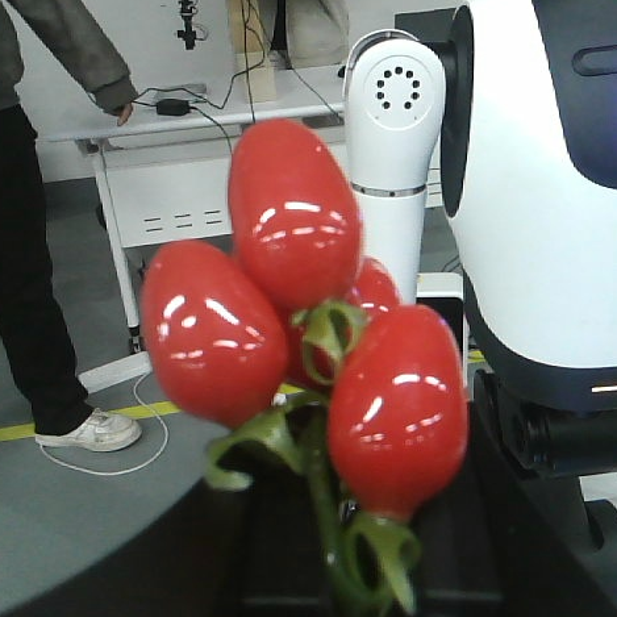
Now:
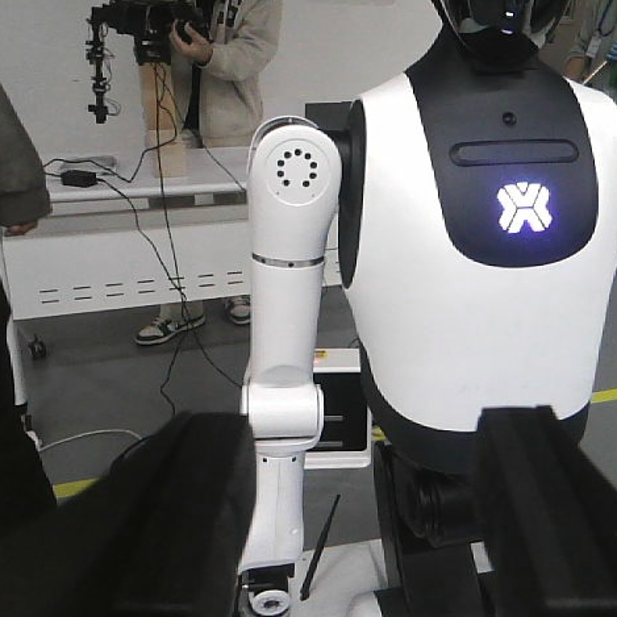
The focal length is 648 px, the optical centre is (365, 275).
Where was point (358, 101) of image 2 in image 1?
[464, 8]
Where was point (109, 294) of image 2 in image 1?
[209, 221]
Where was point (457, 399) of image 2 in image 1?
[574, 334]
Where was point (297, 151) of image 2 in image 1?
[398, 69]
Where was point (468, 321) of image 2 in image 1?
[590, 252]
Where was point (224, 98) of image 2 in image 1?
[310, 14]
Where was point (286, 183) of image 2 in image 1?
[386, 106]
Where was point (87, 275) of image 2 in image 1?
[187, 203]
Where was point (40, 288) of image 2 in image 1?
[144, 217]
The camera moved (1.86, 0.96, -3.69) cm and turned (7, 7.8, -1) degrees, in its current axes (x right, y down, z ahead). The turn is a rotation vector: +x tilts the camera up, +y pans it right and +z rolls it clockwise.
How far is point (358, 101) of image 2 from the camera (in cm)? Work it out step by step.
Match in image 1: (464, 8)
Lens distortion: small
Corrected for the turn = (464, 8) rotated by (-7, -7.8, 1) degrees = (376, 100)
Shift in x = 376 - 358 = 18 px
Pixels from centre = 376 - 365 = 11 px
Depth = (focal length × move right - pixels from centre × move ahead) / shift = (648 × 1.86 - 11 × (-3.69)) / 18 = (1205.28 - (-40.59)) / 18 = 1245.87 / 18 = 69.2 cm
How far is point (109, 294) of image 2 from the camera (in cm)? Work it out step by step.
Match in image 1: (209, 221)
Lens distortion: small
Corrected for the turn = (209, 221) rotated by (-7, -7.8, 1) degrees = (113, 296)
Shift in x = 113 - 109 = 4 px, too small to triangulate
Estimated depth ≈ 214.7 cm
